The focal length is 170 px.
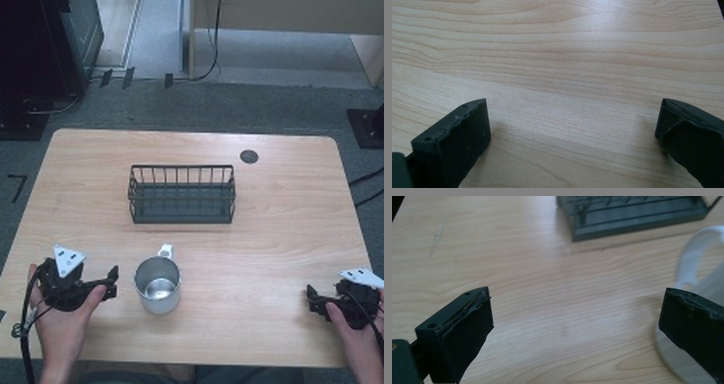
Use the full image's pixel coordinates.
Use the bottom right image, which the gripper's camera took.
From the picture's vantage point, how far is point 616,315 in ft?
0.602

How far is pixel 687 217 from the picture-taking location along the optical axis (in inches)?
10.20

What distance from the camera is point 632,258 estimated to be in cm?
22.6

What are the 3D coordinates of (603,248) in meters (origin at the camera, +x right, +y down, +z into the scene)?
(0.062, -0.057, 0.235)

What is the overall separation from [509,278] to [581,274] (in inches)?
3.51

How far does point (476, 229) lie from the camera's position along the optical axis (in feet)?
0.842

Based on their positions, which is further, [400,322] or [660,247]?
[660,247]

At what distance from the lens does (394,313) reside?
0.606ft

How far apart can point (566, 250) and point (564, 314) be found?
0.095 metres

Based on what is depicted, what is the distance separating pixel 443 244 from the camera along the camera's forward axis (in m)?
0.240

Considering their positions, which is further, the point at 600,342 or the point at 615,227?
the point at 615,227

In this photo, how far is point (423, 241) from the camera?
0.244 metres

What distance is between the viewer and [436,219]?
0.270 meters

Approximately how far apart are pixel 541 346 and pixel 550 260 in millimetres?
112

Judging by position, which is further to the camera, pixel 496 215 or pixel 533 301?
pixel 496 215

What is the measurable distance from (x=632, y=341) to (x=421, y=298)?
0.237 meters

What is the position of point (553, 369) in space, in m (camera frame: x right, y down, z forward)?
(-0.005, 0.073, 0.156)
